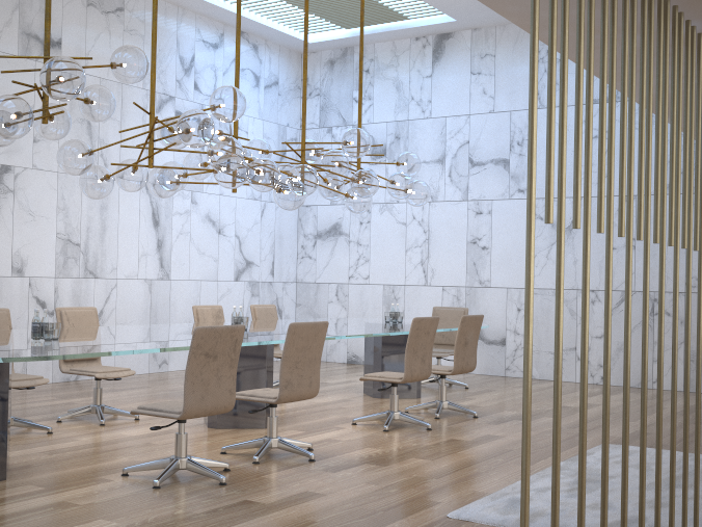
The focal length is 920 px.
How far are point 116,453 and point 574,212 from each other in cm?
473

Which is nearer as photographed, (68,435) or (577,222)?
(577,222)

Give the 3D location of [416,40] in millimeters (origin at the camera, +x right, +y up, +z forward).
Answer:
(991, 3372, 13987)

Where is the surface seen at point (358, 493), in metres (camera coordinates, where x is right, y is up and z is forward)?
(0.05, -1.40, 5.63)

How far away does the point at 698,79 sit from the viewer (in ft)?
13.9

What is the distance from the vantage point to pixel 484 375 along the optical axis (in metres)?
13.2

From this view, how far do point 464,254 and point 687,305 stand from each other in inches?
369

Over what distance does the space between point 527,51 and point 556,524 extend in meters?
11.2

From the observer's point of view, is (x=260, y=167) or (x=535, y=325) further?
(x=535, y=325)

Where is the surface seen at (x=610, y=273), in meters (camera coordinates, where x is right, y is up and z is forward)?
(0.85, -0.03, 3.09)

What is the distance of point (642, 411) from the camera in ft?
11.5

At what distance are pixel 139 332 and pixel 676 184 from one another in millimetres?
4779

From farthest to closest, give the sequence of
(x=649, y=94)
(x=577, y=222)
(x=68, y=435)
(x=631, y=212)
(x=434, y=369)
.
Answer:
(x=434, y=369) > (x=68, y=435) > (x=649, y=94) > (x=631, y=212) > (x=577, y=222)

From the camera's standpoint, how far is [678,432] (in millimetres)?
8443

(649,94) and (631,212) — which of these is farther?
(649,94)

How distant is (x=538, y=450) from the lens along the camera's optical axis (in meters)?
7.31

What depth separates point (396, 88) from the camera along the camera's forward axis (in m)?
14.1

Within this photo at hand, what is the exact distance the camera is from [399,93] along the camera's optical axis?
46.3 ft

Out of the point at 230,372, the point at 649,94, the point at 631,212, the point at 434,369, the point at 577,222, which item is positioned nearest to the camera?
the point at 577,222

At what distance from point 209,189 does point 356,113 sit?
2836 millimetres

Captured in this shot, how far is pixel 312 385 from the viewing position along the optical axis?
6.74 meters

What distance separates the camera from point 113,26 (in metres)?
11.5

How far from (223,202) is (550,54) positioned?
11076mm
